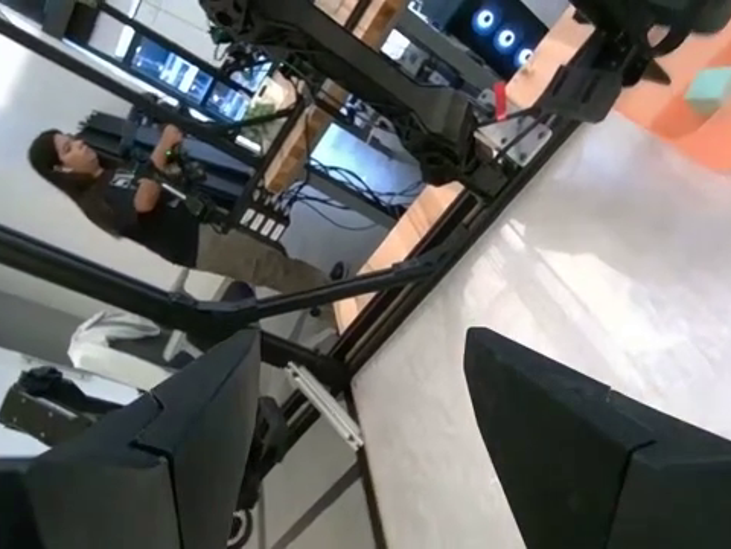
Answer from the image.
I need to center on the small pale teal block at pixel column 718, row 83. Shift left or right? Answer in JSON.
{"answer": "right"}
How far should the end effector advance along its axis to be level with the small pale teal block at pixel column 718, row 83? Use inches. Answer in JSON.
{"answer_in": 12.7}
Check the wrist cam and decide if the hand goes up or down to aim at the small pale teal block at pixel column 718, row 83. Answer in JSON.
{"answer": "up"}
